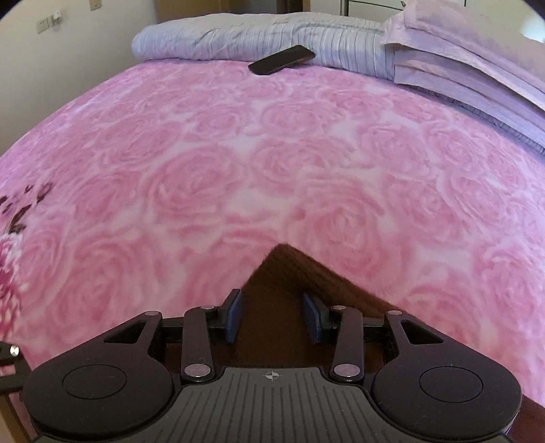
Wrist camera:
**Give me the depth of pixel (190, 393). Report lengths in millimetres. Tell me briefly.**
Pixel (190, 393) appears at a camera distance of 46 mm.

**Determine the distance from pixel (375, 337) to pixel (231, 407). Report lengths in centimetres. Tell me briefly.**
Measured point to point, pixel (375, 337) and pixel (231, 407) are 6.5 cm apart.

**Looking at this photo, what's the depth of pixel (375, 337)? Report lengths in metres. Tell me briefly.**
Pixel (375, 337) has a depth from the camera of 0.085 m.

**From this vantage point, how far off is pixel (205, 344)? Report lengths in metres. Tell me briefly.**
The depth of pixel (205, 344) is 0.067 m.

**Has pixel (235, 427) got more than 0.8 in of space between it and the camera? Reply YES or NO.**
YES

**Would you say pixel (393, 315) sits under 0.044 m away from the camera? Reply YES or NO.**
NO

